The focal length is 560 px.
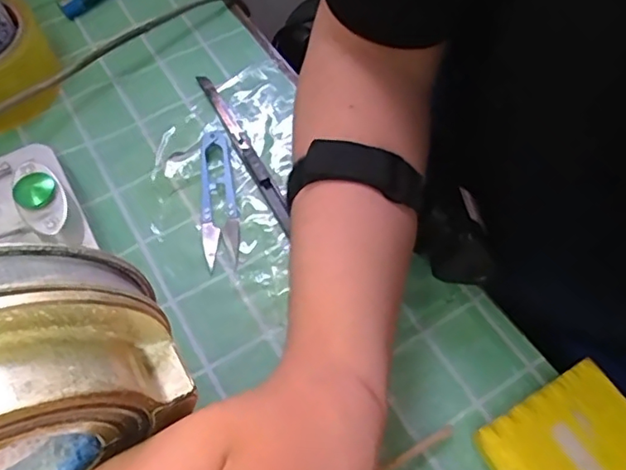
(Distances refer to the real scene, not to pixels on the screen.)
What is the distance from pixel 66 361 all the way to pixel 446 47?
0.276 meters

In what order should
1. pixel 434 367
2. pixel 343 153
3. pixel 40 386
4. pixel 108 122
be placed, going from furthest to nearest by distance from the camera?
1. pixel 108 122
2. pixel 434 367
3. pixel 343 153
4. pixel 40 386

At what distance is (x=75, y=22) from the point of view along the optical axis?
47.0 cm

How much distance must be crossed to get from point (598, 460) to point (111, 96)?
39.2cm

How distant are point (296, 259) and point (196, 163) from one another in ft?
0.513

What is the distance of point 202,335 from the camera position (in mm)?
332

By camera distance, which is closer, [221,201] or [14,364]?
[14,364]

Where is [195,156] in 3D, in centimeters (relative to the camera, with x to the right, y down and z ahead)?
(-8.3, -5.5, 39.5)

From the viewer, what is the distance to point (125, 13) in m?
0.468

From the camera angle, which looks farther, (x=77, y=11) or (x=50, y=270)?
(x=77, y=11)

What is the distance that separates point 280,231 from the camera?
37.1 centimetres

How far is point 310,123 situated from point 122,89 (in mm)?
186

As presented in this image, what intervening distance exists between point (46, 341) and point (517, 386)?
25.4 centimetres

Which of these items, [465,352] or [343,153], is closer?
[343,153]

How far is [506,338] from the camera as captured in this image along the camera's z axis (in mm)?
327

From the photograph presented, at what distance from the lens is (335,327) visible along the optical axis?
21.7cm

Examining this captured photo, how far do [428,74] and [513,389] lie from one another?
0.186 metres

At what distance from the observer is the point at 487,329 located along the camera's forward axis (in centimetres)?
33.0

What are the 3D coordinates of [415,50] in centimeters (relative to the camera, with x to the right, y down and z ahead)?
(6.0, -10.8, 32.9)

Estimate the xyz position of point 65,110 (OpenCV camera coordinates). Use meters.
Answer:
(-0.184, -0.093, 0.418)

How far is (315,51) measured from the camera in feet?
1.112

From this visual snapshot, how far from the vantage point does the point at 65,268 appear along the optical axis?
152 mm

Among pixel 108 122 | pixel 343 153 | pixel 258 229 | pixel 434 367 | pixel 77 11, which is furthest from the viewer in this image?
pixel 77 11
